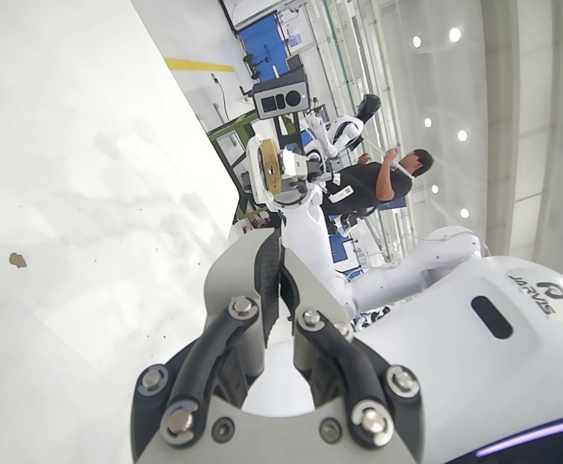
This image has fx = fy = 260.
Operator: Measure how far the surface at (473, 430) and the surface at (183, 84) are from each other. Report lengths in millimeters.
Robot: Around 2777 millimeters
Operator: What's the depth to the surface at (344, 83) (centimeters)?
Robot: Around 544.1 centimeters
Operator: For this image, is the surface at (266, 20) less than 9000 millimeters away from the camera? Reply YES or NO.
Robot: YES
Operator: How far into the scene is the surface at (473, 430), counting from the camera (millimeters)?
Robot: Around 260 millimeters
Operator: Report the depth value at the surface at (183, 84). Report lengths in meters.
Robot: Around 2.305 meters
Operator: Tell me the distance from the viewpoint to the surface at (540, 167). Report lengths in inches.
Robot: Around 130.9 inches
